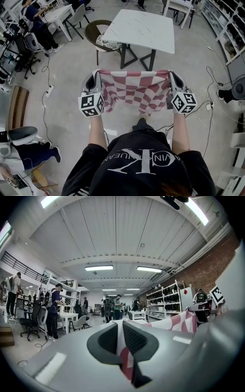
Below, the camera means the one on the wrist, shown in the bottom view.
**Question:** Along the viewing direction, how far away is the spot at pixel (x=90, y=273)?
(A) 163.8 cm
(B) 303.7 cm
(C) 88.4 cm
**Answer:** B

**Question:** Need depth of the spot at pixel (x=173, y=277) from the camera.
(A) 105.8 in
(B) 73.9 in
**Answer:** A

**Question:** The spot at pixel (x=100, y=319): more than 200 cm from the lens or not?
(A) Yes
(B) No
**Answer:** A

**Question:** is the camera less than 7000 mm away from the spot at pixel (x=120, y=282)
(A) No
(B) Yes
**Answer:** B

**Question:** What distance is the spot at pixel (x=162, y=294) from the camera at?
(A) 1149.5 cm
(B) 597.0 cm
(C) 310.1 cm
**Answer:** C

